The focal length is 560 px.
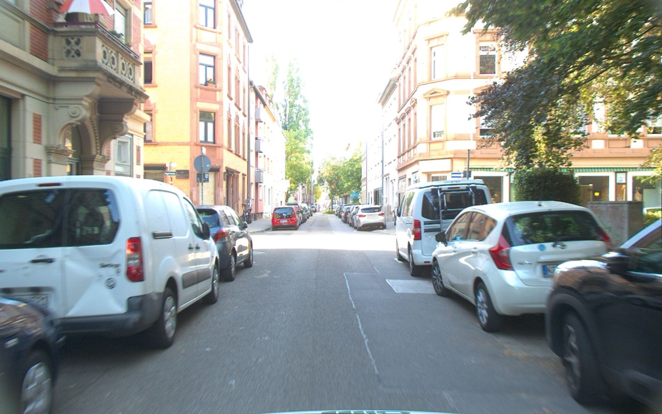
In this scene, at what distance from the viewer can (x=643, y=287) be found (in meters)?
3.70

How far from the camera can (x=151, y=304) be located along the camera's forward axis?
17.6 feet

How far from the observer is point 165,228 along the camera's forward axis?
613 cm

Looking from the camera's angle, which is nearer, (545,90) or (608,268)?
(608,268)

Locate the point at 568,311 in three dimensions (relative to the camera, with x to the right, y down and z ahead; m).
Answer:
(2.03, 0.89, 4.87)

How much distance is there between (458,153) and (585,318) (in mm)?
27466

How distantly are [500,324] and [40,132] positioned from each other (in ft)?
33.5

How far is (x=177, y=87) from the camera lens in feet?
107

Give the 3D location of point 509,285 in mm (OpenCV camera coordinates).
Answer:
(2030, 915, 6535)

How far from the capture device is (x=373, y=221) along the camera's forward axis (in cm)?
3415

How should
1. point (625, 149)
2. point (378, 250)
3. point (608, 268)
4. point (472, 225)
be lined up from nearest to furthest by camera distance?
point (608, 268) < point (472, 225) < point (378, 250) < point (625, 149)

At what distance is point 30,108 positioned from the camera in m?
11.5

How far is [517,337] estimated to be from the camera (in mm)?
6559

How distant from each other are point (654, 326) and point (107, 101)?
14392mm

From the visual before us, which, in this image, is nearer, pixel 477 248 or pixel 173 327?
pixel 173 327

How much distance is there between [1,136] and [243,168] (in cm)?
3195

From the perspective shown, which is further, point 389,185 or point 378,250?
point 389,185

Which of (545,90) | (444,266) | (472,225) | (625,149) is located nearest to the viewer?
(472,225)

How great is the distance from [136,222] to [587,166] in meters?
30.1

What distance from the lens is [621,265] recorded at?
12.7 ft

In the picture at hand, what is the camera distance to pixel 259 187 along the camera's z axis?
52.8m

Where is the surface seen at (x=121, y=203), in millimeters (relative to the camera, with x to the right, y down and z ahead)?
(-2064, -5, 5351)

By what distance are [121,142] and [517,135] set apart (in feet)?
39.8
